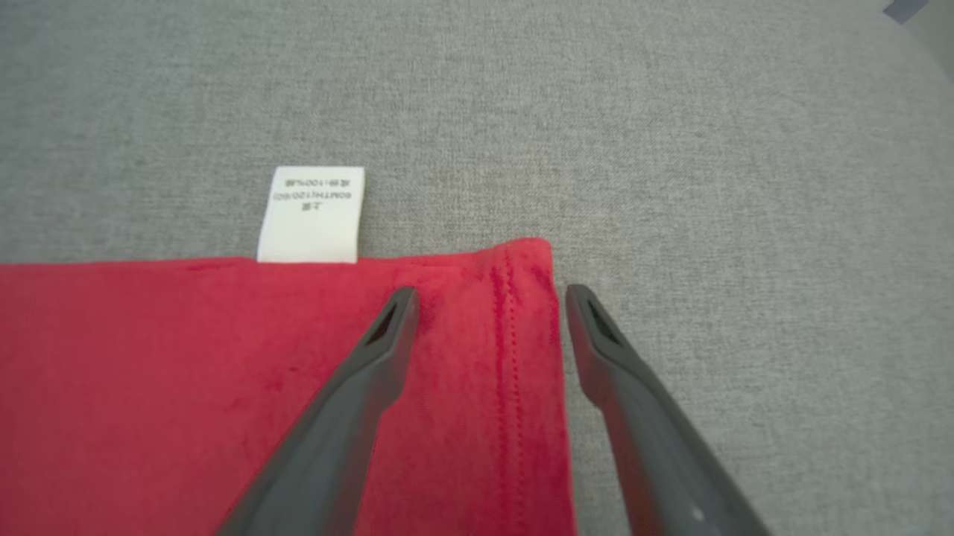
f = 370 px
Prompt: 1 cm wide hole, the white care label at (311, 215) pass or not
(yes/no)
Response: no

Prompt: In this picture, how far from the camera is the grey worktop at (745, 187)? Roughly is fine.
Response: Close to 13 cm.

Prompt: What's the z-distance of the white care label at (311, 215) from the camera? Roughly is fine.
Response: Depth: 10 cm.

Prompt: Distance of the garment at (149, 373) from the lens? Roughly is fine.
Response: Roughly 9 cm from the viewpoint.

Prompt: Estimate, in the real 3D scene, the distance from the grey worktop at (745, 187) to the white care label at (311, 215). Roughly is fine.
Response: It's about 15 cm.

